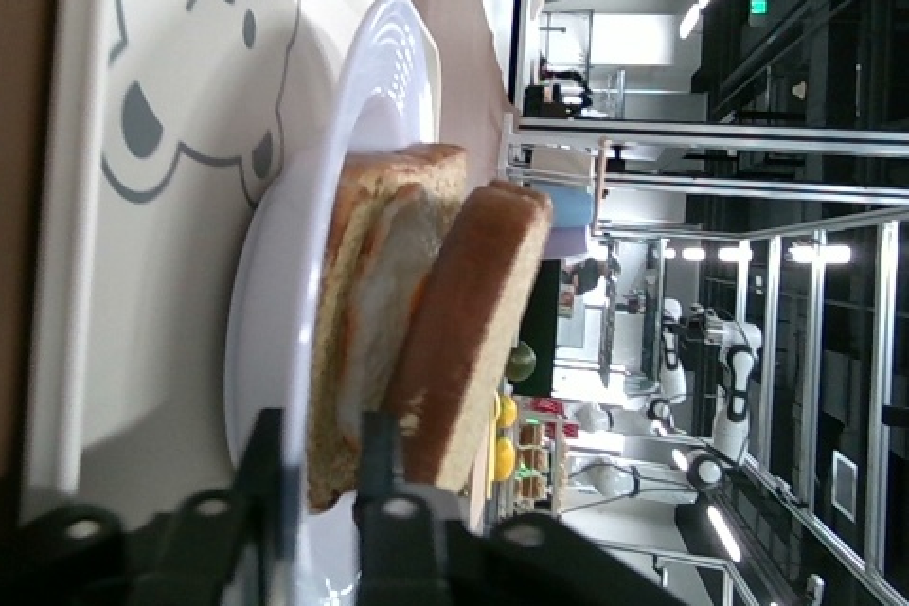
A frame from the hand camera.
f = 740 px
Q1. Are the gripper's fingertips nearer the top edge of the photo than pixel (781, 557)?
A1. Yes.

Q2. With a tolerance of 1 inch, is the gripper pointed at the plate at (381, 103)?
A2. no

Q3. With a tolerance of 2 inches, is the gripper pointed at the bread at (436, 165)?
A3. no

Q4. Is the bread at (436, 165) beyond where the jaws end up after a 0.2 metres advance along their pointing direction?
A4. no

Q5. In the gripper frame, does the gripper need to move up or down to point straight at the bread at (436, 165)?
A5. Up.

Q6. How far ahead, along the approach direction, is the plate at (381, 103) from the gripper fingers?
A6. Roughly 7.1 centimetres.

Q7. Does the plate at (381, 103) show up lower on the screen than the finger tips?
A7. No.

